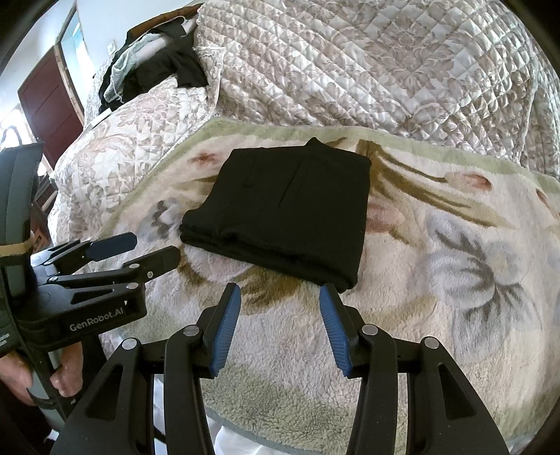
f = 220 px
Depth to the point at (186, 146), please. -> around 41.8 centimetres
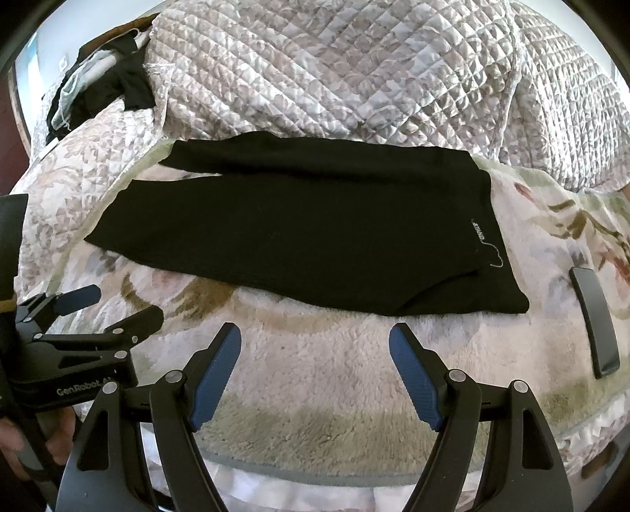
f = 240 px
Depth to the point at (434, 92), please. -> around 31.6 centimetres
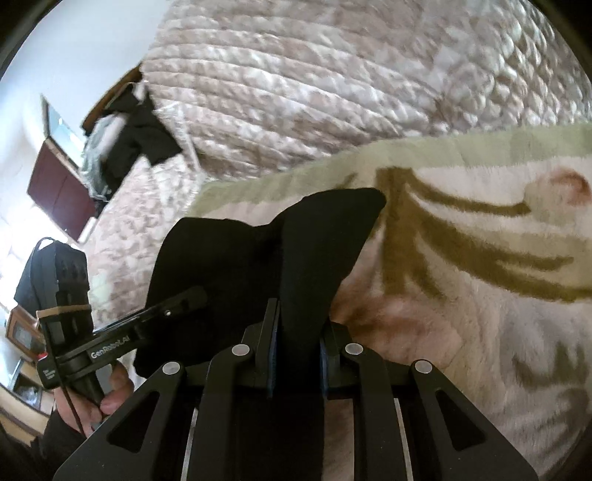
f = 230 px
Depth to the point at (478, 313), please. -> around 10.4 centimetres
